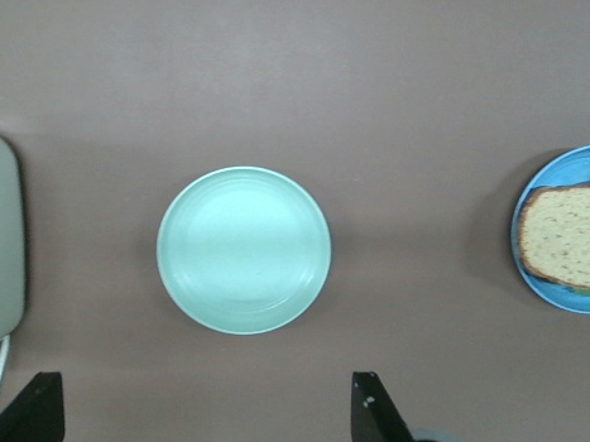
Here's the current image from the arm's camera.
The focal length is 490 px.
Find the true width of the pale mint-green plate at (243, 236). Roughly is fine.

20 centimeters

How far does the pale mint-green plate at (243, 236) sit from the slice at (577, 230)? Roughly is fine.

38 centimeters

